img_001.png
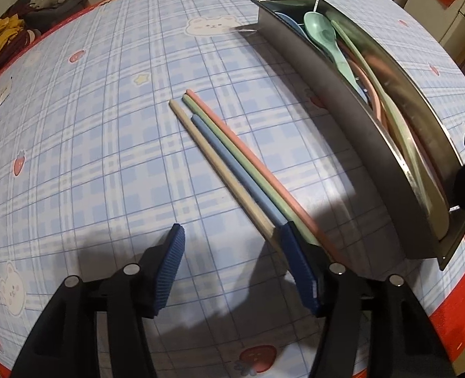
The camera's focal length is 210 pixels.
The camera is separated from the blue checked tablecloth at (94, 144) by 0.151 m.
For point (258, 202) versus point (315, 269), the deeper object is point (258, 202).
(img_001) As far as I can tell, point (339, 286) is 0.066 m from the camera.
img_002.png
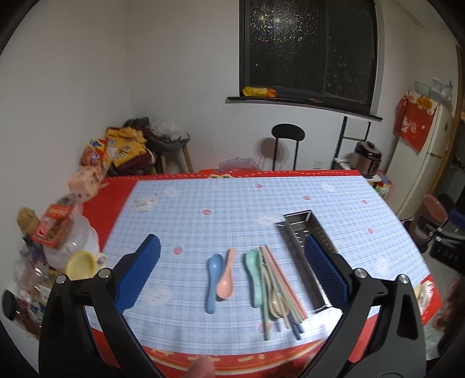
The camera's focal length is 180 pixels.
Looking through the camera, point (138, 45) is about 0.882 m away.
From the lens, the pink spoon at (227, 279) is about 0.369 m away.
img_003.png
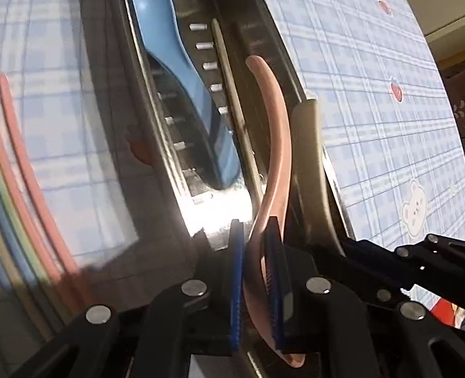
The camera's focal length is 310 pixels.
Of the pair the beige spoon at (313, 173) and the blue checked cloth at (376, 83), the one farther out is the blue checked cloth.
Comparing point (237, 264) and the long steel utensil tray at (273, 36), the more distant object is the long steel utensil tray at (273, 36).
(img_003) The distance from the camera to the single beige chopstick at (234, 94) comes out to 0.193 m.
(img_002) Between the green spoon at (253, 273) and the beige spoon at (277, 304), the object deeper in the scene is the green spoon.
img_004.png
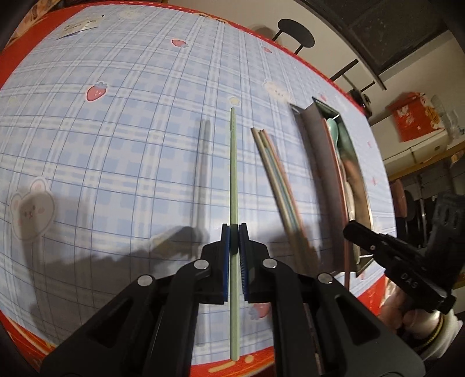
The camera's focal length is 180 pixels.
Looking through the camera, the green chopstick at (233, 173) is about 0.146 m away.
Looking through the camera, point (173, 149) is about 0.161 m away.
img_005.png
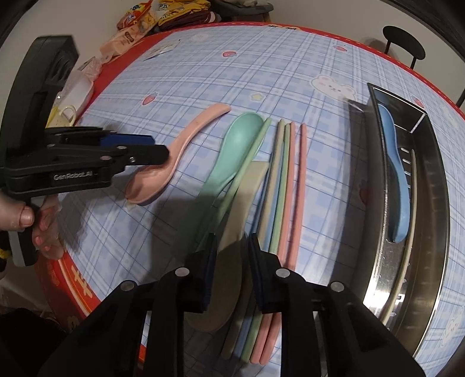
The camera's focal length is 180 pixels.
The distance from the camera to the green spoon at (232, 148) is 0.167 m.
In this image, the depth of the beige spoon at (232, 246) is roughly 0.122 m.
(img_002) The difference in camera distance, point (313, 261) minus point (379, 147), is -1.400 m.
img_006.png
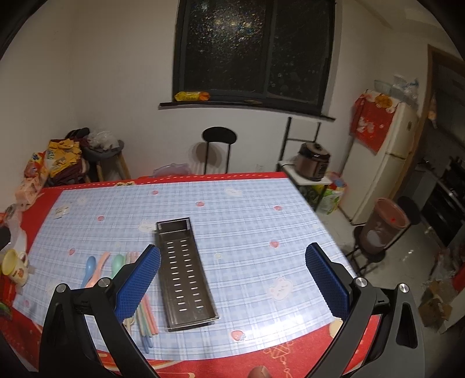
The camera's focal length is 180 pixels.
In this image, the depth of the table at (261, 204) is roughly 0.625 m.
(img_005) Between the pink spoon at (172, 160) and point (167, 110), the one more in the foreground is the pink spoon at (172, 160).
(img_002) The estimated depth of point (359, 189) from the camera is 0.649 m.
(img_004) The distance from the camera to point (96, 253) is 0.104 m.
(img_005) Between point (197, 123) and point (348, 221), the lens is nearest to point (348, 221).
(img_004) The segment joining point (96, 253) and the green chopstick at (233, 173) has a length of 0.132 m.
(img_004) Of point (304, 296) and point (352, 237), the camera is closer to point (304, 296).
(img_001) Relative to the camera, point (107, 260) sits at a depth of 0.127 m.
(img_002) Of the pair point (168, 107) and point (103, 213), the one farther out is point (168, 107).
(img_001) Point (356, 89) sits 0.138 m from the camera.
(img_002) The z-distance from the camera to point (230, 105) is 1.247 m.
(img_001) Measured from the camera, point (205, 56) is 0.177 m away.
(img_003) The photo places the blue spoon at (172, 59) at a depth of 0.160 m.
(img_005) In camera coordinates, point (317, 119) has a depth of 0.174 m.
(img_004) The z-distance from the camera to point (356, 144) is 0.394 m.
